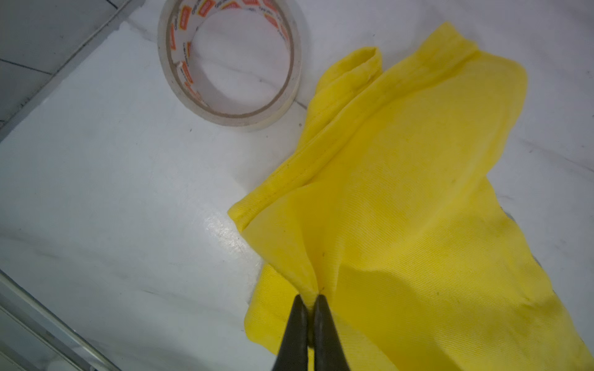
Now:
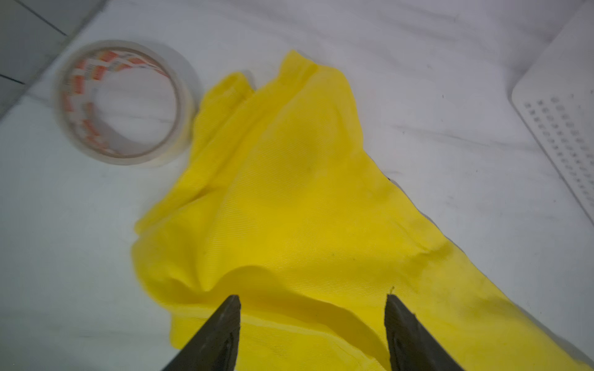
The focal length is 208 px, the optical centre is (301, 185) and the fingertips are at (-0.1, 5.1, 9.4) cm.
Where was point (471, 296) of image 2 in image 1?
[570, 363]
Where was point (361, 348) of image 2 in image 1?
out of view
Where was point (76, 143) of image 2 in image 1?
[176, 88]
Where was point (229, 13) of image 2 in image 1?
out of view
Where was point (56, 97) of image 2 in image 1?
[164, 29]
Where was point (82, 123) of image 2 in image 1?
[181, 66]
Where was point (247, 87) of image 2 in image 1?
[379, 65]
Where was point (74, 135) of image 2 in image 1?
[175, 79]
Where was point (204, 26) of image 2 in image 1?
out of view
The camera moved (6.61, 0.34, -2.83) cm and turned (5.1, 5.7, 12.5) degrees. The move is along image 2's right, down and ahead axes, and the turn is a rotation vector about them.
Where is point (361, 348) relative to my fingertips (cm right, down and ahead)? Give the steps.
In image 1: out of view, so can't triangulate
Estimated depth ≈ 21.3 cm
Right of the camera ≈ 6.1 cm
Down from the camera ≈ 15.7 cm
Offset = (right, down, depth) − fingertips = (6.1, 15.7, 21.3) − (-0.1, 5.1, 9.4) = (6.2, 10.6, 11.9) cm
Between the fingers? no
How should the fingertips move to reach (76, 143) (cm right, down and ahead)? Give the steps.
In image 1: (176, 88)
Lens distortion: small
With the camera's turn undone = (176, 88) rotated by (-5.1, -5.7, -12.5) degrees = (133, 136)
Parallax in x = 133 − 76 = 57 px
Pixels from centre = 133 − 301 = -168 px
Depth = (focal length × move right − pixels from centre × move ahead) ÷ parallax = (208 × 6.61 − (-168) × (-2.83)) ÷ 57 = (1374.88 − 475.44) ÷ 57 = 899.44 ÷ 57 = 15.8 cm
Right of the camera ≈ -17.2 cm
Down from the camera ≈ -3.0 cm
Offset = (right, down, depth) − fingertips = (-17.2, -3.0, 15.8) − (-0.1, 5.1, 9.4) = (-17.1, -8.1, 6.4) cm
Between the fingers? no
